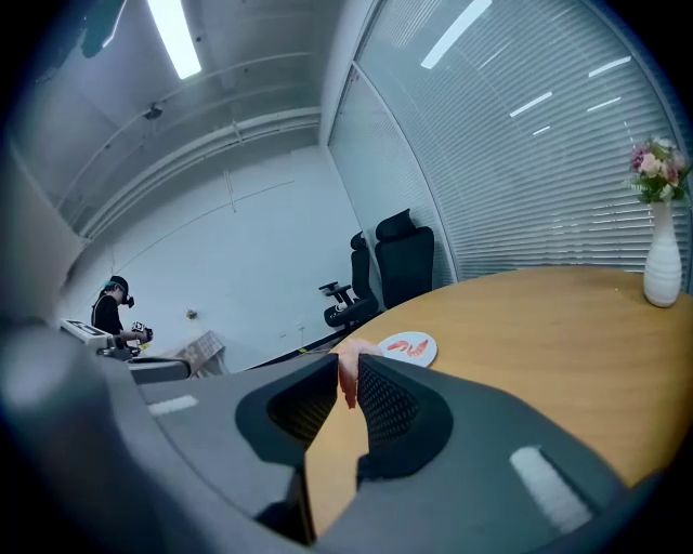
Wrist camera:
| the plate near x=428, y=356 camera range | 0.3 meters |
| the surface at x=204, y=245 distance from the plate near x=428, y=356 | 2.4 meters |
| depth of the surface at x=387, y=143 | 0.9 meters |
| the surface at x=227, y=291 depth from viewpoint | 1.7 meters |
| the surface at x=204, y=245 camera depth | 1.6 meters |
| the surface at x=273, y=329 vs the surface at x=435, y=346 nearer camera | the surface at x=435, y=346 |
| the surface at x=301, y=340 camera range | 1.9 meters |
